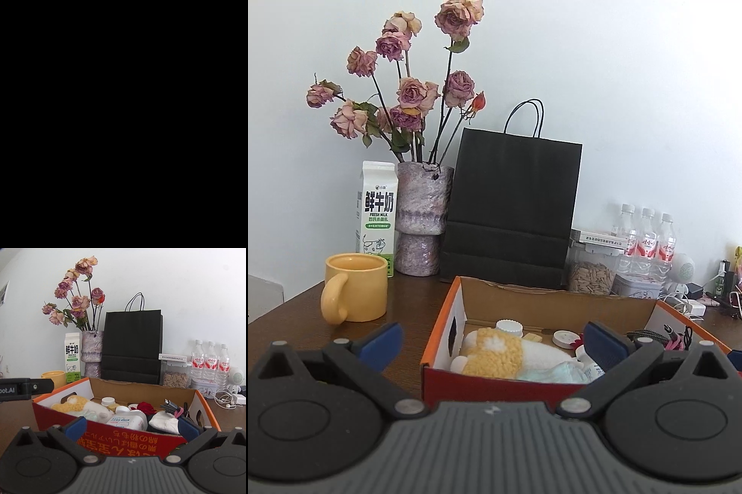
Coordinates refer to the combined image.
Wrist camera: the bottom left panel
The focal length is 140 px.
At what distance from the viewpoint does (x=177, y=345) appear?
1.993 ft

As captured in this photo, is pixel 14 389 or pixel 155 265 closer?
pixel 14 389

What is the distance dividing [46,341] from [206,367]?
100.8 centimetres

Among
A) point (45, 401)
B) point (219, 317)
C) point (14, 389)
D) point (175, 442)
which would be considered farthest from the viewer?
point (219, 317)

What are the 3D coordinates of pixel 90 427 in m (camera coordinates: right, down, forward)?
(-0.048, 0.078, 0.185)

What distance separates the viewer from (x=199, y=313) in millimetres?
545

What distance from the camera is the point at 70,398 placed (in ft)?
0.96

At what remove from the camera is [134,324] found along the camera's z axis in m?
0.56

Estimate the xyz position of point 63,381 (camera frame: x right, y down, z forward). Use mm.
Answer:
(-211, 33, 468)

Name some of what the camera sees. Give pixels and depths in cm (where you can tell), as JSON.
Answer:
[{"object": "braided cable", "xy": [170, 408]}, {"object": "white bottle", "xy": [126, 420], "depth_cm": 22.4}]

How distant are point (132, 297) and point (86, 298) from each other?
242mm

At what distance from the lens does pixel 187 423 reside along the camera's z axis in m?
0.10

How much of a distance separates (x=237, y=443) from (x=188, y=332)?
61.0 cm

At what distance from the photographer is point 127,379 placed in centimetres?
59.5

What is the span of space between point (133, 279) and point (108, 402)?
0.63m

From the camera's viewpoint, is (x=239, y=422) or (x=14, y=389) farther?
(x=239, y=422)

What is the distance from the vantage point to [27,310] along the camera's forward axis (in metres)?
0.97

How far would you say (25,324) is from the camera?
996mm
